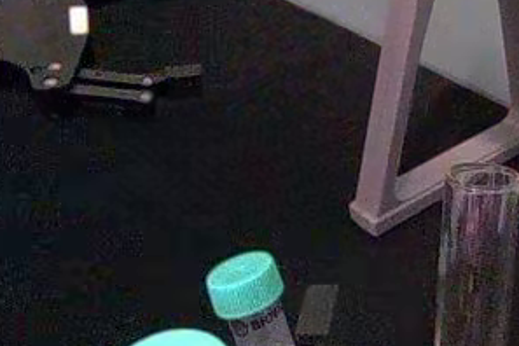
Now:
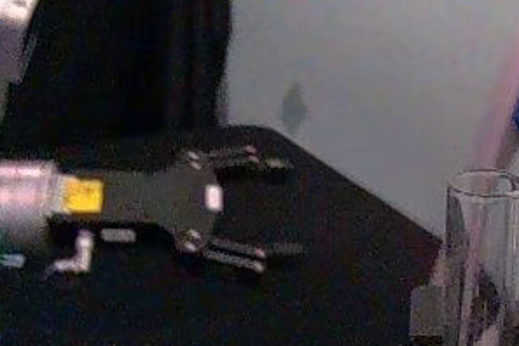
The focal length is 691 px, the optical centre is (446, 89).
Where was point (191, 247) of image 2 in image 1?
[51, 83]
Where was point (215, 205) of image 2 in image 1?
[82, 30]
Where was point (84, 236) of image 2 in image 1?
out of view
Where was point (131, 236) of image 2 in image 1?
out of view
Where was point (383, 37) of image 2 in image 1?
out of view
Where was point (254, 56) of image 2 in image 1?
out of view
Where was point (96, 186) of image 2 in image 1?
out of view
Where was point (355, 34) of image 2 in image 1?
out of view
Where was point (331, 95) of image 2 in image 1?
out of view
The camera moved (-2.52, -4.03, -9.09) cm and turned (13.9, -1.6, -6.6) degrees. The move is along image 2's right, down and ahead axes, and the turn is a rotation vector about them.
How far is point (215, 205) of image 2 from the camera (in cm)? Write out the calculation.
Same point in image 1: (82, 30)
Lens distortion: small
Corrected for the turn = (82, 30) rotated by (-13.9, 1.6, 6.6) degrees = (105, 158)
Shift in x = 105 - 215 = -110 px
Pixels from centre = 105 - 446 = -341 px
Depth = (focal length * move right - pixels from centre * move ahead) / shift = (691 * (-2.52) - (-341) * (-9.09)) / (-110) = (-1741.32 - 3099.69) / (-110) = -4841.01 / (-110) = 44.0 cm
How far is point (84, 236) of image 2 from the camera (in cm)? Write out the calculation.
Same point in image 1: out of view, so can't triangulate
Depth by eye ≈ 40.9 cm
